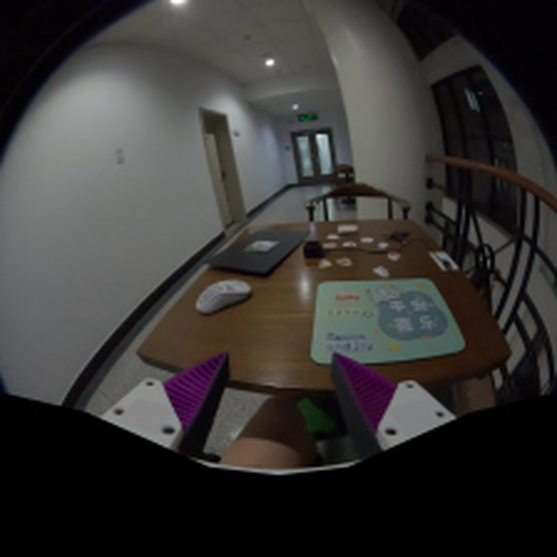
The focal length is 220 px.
Q: Tell me the distance between the camera and the dark closed laptop seen at [254, 252]. [inches]
A: 25 in
Q: Tell me the distance between the camera and the dark box seen at [314, 249]. [inches]
A: 22 in
Q: Tell me the distance between the camera and the round wooden table seen at [279, 329]. [inches]
A: 14 in
Q: Tell me the distance between the camera and the spot at [324, 247]. [inches]
A: 25 in
Q: Tell me the distance between the camera and the pale grey mouse seen at [225, 294]. [inches]
A: 17 in
Q: Tell me the distance between the camera and the spot at [304, 269]. [inches]
A: 21 in
Q: How far from the round wooden table seen at [279, 329] is the pale grey mouse seen at [225, 294]? [inches]
A: 6 in
Q: How far away from the viewer does the spot at [225, 170] sit? [inches]
A: 136 in
